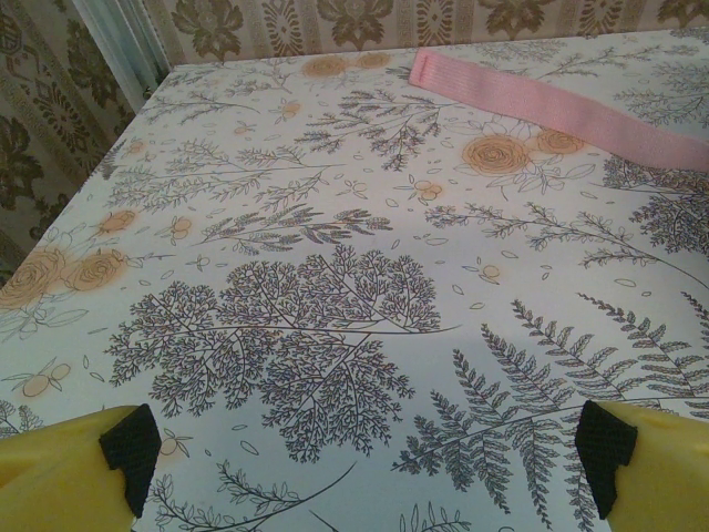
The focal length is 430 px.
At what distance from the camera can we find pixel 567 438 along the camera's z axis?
155mm

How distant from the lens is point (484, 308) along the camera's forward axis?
0.635 feet

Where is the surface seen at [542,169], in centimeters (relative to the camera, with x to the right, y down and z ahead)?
(10.7, -5.7, 24.9)

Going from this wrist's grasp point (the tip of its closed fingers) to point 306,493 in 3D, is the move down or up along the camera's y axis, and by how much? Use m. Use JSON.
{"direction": "down", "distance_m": 0.047}

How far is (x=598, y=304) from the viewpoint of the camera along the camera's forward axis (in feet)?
0.617

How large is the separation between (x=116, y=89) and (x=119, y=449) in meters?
0.427

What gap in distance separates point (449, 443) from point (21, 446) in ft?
0.424

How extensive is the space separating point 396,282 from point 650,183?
152mm

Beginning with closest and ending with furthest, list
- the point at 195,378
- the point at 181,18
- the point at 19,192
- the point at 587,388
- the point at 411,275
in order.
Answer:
the point at 587,388
the point at 195,378
the point at 411,275
the point at 19,192
the point at 181,18

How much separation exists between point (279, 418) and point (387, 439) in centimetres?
4.4

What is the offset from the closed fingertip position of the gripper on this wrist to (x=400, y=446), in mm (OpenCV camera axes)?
(14, 32, 66)

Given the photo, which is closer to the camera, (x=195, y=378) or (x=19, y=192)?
(x=195, y=378)

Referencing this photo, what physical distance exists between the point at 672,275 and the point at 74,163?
428 millimetres

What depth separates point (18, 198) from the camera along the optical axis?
1.020 feet

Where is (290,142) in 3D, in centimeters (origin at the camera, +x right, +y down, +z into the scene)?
(-4.7, -8.6, 29.8)

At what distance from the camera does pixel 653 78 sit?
0.297 meters

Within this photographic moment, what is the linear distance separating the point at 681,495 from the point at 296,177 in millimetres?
242

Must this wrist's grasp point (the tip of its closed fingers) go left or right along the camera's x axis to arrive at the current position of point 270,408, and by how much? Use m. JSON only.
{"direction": "left", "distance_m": 0.037}

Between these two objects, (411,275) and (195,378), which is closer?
(195,378)

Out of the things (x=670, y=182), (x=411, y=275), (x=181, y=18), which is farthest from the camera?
(x=181, y=18)

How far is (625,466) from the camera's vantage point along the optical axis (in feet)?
0.257

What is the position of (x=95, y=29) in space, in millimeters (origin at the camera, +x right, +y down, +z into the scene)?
(-233, -210, 378)

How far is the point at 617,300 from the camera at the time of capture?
0.617 ft

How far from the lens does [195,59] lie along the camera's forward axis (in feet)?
1.416

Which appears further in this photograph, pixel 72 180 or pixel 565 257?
pixel 72 180

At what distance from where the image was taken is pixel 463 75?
0.301 m

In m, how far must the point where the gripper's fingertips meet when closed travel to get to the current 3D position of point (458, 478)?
0.077
